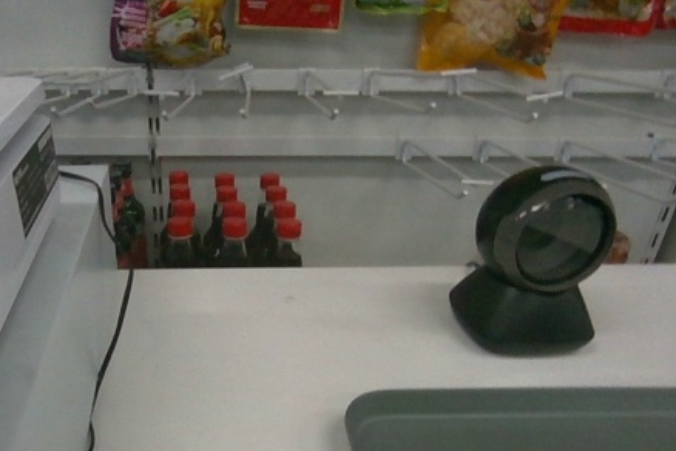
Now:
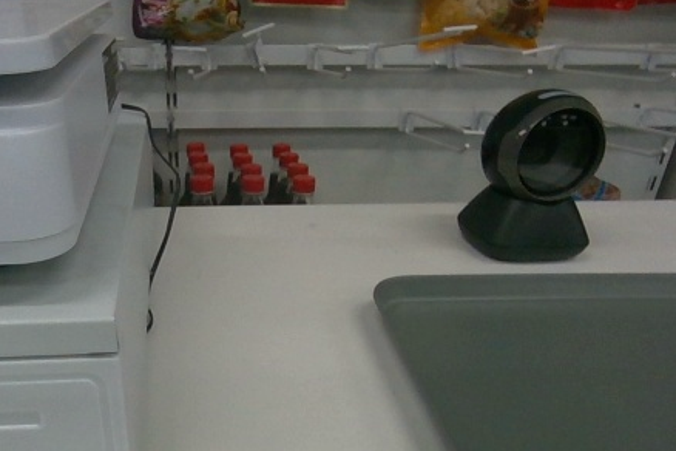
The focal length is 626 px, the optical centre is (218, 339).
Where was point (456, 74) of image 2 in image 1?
[457, 101]
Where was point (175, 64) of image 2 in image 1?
[156, 89]
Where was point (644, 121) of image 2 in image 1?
[657, 151]
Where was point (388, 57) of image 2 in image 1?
[384, 84]
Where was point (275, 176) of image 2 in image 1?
[262, 209]
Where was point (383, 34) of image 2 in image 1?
[379, 59]
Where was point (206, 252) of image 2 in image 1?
[167, 337]
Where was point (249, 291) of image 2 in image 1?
[209, 396]
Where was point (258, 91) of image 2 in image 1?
[246, 117]
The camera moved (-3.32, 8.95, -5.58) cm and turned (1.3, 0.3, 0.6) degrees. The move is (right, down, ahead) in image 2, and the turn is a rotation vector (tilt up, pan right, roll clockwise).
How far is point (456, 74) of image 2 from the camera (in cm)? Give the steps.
Match in image 1: (457, 101)
Lens distortion: small
With the camera's turn undone = (457, 101) rotated by (-1.3, -0.3, -0.6) degrees = (449, 115)
Parallax in y = 115 - 74 = 41 px
Pixels from centre = 115 - 339 = -224 px
Depth = (focal length * move down - pixels from centre * move ahead) / parallax = (626 * 8.95 - (-224) * (-5.58)) / 41 = (5602.7 - 1249.92) / 41 = 4352.78 / 41 = 106.2 cm
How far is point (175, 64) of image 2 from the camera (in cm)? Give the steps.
Match in image 1: (156, 89)
Lens distortion: small
With the camera's turn undone = (156, 89) rotated by (-1.3, -0.3, -0.6) degrees = (151, 106)
Parallax in y = 106 - 64 = 42 px
Pixels from centre = 106 - 339 = -233 px
Depth = (focal length * move down - pixels from centre * move ahead) / parallax = (626 * 8.95 - (-233) * (-5.58)) / 42 = (5602.7 - 1300.14) / 42 = 4302.56 / 42 = 102.4 cm
